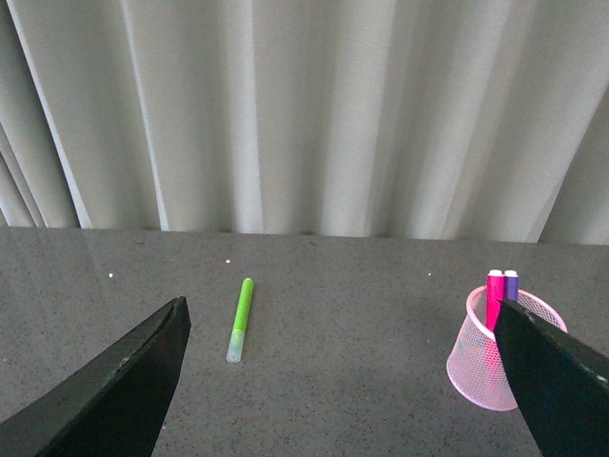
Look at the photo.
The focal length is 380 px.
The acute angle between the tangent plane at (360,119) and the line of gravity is 2 degrees.
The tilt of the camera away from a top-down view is 59 degrees.
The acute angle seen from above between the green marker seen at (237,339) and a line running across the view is 89 degrees.
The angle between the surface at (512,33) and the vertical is 3 degrees.
